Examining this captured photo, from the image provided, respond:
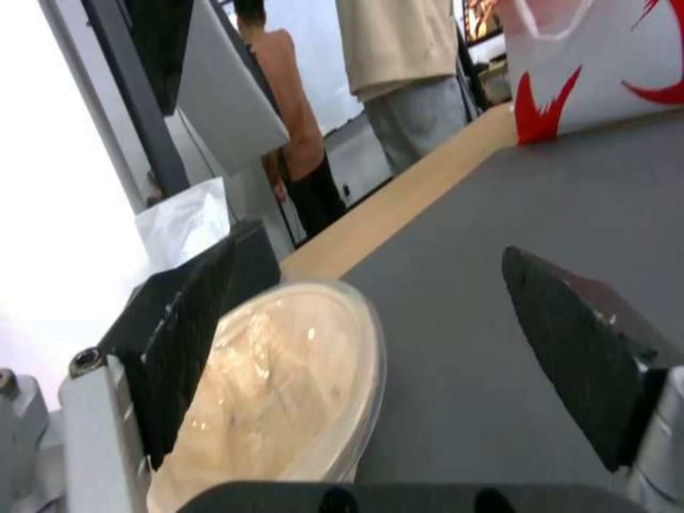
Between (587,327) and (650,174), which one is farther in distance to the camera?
(650,174)

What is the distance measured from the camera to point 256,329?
12.19 inches

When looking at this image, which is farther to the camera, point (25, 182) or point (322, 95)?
point (322, 95)

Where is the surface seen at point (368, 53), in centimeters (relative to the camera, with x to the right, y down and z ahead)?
(8.9, -49.0, 111.6)

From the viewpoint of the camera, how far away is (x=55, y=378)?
0.539 meters

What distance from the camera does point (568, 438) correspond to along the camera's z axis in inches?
7.59

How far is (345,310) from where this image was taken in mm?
242

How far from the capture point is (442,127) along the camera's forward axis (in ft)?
3.868

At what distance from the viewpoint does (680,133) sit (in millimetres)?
391

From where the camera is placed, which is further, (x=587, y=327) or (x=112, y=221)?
(x=112, y=221)

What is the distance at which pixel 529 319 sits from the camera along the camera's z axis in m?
0.111

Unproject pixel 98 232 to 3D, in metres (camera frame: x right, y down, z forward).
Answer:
(-0.389, -0.029, 0.554)

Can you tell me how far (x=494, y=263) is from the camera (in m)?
0.359

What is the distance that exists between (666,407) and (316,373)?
214 millimetres

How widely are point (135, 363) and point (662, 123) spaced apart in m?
0.588

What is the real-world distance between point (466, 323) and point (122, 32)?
73.1cm

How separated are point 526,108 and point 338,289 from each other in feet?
1.470

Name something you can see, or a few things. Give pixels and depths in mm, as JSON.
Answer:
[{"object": "bowl", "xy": [286, 385], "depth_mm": 279}]
